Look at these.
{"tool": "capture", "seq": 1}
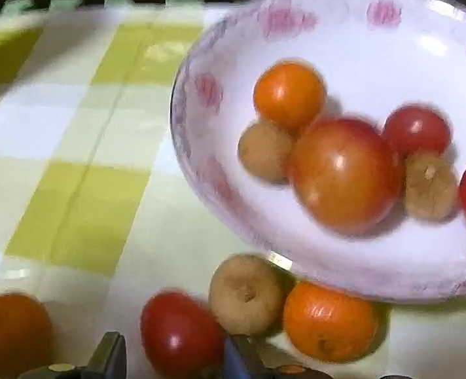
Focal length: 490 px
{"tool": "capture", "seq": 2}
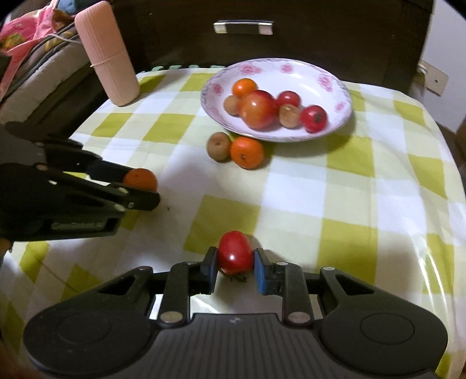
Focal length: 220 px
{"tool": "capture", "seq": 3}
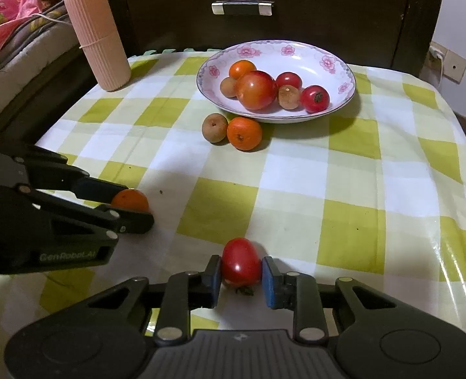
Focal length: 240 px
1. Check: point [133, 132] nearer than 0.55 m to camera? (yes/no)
Yes.
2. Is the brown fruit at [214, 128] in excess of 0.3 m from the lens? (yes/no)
No.
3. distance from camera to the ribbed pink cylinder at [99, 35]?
Approximately 0.252 m.
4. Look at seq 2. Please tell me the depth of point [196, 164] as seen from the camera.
Approximately 0.232 m.
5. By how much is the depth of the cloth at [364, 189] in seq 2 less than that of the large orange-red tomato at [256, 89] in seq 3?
0.039 m.
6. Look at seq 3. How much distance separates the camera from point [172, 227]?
Approximately 0.198 m.
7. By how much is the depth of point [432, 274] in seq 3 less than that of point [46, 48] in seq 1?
0.160 m.
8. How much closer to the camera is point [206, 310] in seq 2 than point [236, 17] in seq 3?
0.154 m.
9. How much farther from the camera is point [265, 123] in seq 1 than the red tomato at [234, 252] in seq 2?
0.064 m.
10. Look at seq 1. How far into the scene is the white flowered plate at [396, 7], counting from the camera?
Approximately 0.252 m.
